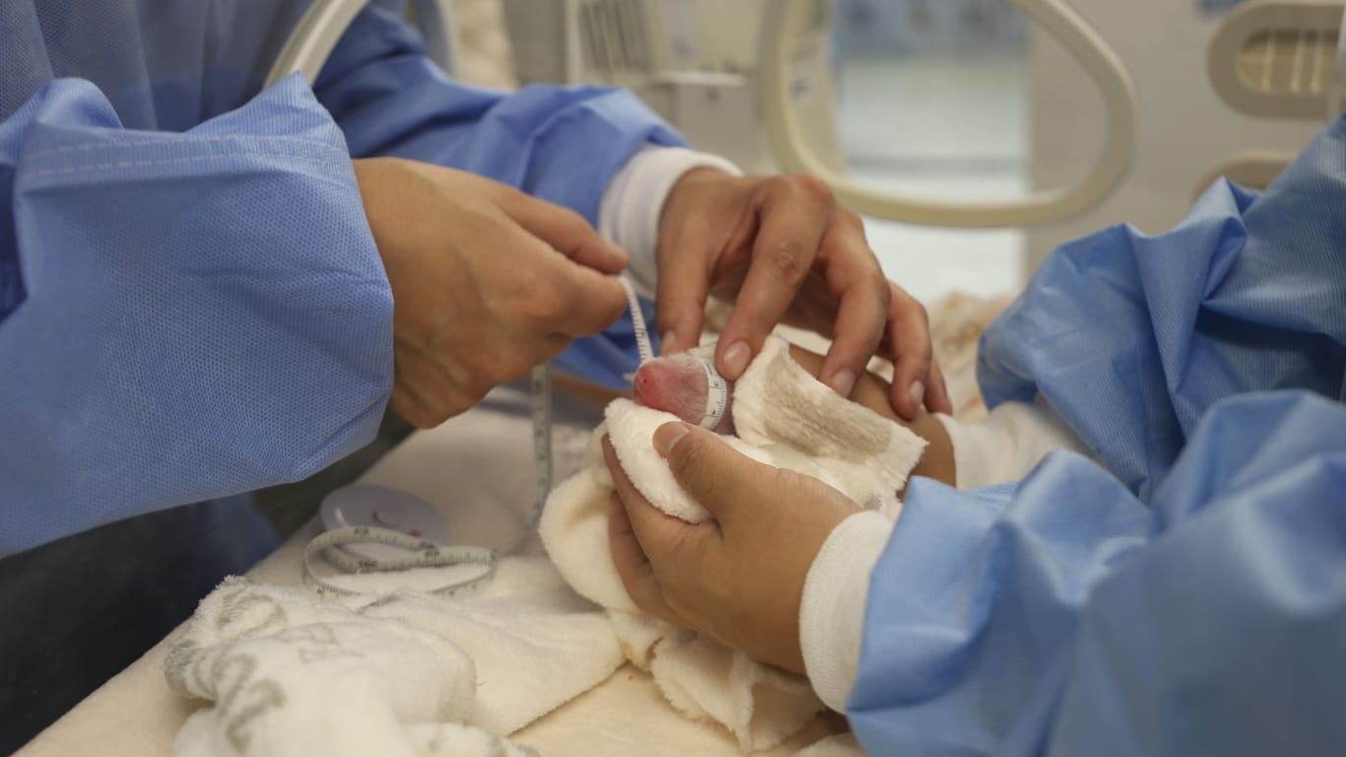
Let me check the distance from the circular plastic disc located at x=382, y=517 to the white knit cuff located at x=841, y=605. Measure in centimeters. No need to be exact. 28 centimeters
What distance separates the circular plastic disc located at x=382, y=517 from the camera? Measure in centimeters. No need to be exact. 80 centimeters
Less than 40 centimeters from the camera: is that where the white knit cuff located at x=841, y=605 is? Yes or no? No
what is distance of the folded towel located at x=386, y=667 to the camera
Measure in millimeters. 591 millimeters
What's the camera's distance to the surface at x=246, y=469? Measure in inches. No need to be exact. 26 inches
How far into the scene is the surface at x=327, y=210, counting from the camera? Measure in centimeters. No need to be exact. 65 centimeters
